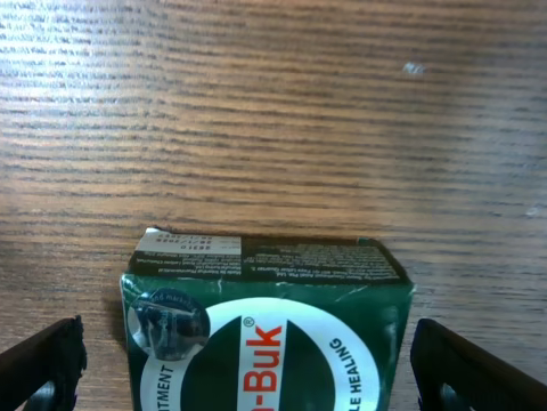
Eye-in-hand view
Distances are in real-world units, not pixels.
[INFO] Euclidean distance point (256,330) to point (254,72): 5.9 cm
[INFO] point (256,330) camera range: 8.1 cm
[INFO] point (96,332) vs point (254,72) nearer camera: point (254,72)
[INFO] distance from camera to point (401,340): 8.5 cm
